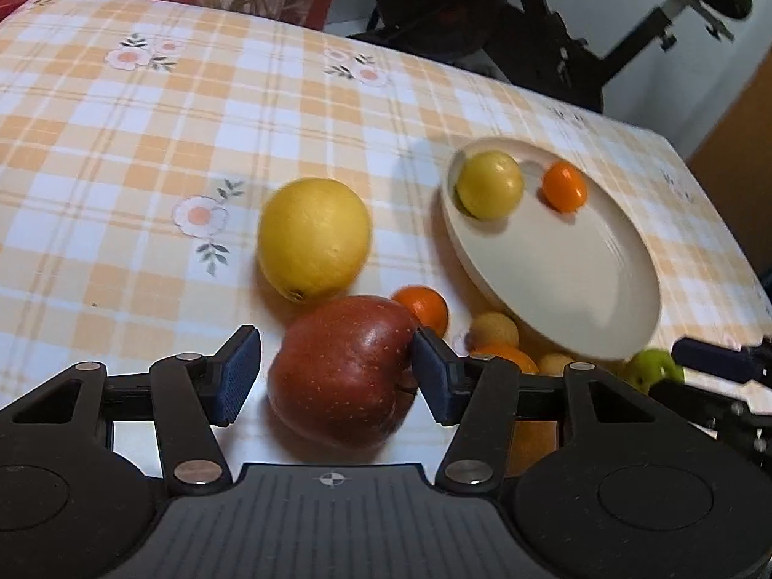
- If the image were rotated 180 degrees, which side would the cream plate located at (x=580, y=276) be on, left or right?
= left
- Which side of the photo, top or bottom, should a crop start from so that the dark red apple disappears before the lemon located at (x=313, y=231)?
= bottom
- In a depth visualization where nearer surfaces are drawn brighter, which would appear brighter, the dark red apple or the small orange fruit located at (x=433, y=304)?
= the dark red apple
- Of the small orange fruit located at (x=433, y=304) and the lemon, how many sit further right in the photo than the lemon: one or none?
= one
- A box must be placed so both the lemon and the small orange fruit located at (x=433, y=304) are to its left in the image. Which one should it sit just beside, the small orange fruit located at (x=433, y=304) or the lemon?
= the small orange fruit
